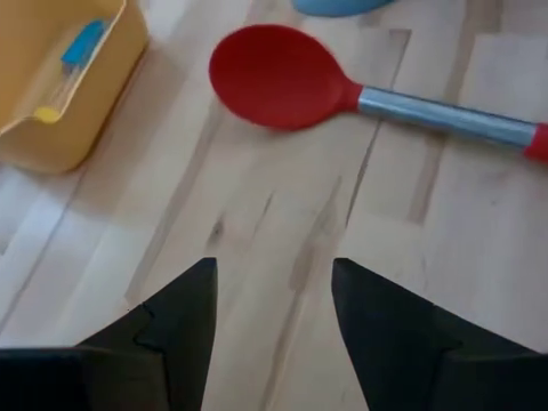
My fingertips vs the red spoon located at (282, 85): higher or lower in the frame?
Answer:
lower
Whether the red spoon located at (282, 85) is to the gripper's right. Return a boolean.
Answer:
true
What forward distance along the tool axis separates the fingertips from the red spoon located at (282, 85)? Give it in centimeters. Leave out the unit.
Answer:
18.3
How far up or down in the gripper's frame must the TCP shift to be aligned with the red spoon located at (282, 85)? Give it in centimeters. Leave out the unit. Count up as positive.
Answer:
4.8
